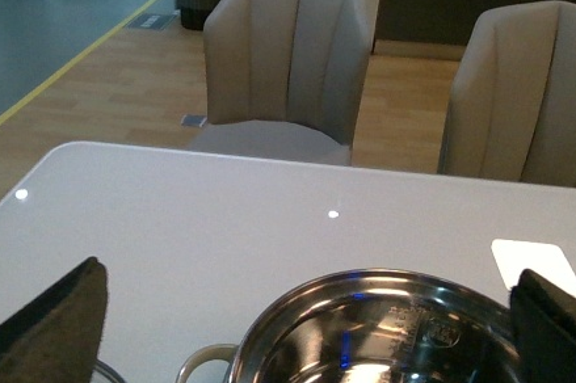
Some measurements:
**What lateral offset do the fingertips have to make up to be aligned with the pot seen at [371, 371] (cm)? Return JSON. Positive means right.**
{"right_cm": 8.0}

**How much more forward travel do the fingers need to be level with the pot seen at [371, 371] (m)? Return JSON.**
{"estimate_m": 0.200}

